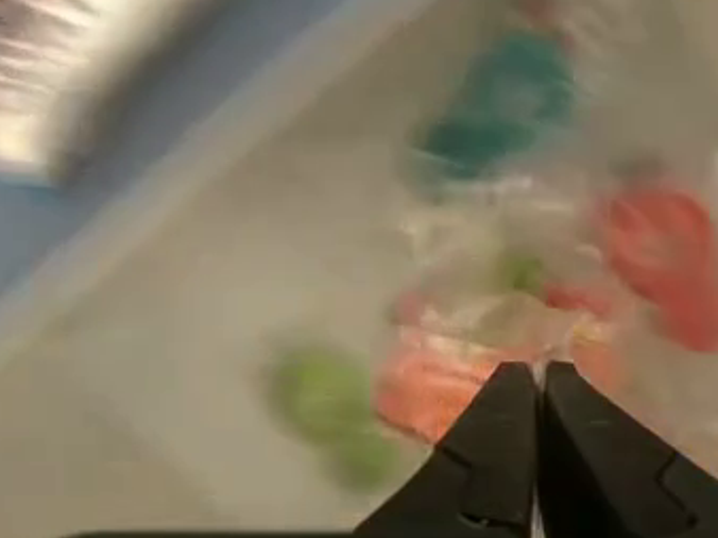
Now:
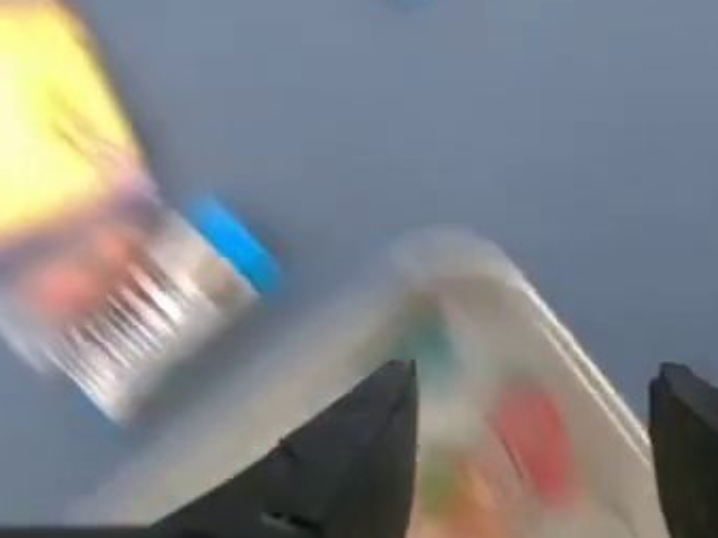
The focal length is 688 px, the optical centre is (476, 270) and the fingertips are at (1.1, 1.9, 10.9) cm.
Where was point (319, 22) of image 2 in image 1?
out of view
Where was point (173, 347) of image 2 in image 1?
[98, 63]
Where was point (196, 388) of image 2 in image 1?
[130, 139]
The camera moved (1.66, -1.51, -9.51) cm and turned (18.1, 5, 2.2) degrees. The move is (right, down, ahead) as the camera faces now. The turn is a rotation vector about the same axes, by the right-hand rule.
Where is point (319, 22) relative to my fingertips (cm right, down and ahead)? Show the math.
Match in image 1: out of view, so can't triangulate
Estimated depth ~ 25.0 cm
Right of the camera = (x - centre x) * depth / focal length = (319 - 476) * 25.0 / 688 = -5.7 cm
Down from the camera = (y - centre y) * depth / focal length = (22 - 270) * 25.0 / 688 = -9.0 cm
Offset = (right, down, depth) - fingertips = (-5.7, -9.0, 25.0) - (1.1, 1.9, 10.9) = (-6.8, -10.9, 14.1) cm
Between the fingers? no
